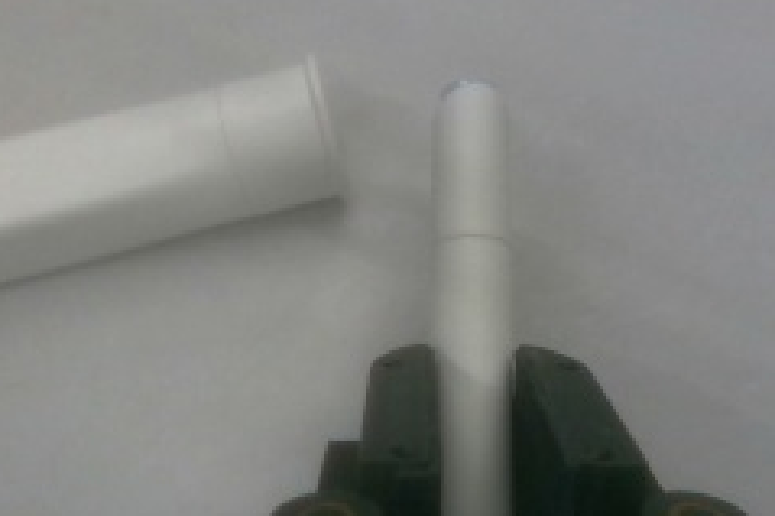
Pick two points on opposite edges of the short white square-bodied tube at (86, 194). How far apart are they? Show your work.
True size ≈ 2.3 cm
Endpoints: (69, 125), (102, 254)
Size in the image = sqrt((102 - 69)^2 + (254 - 125)^2) = 133 px
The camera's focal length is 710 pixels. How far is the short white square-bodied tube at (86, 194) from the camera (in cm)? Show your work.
Distance from the camera = focal length * true size / size in the image = 710 * 2.3 / 133 = 12.3 cm
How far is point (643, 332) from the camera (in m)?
0.134
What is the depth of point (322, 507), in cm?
6.7
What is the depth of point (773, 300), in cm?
13.5
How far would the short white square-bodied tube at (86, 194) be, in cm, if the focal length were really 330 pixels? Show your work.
Distance from the camera = focal length * true size / size in the image = 330 * 2.3 / 133 = 5.7 cm
